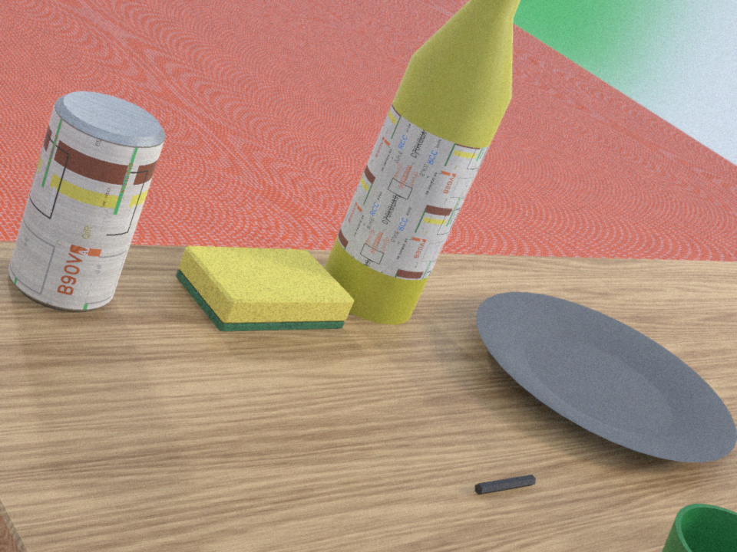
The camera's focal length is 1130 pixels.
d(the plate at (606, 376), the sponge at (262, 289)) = 0.304 m
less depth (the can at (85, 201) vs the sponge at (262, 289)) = The can
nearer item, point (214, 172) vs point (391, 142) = Point (391, 142)
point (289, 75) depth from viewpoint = 4.076 m
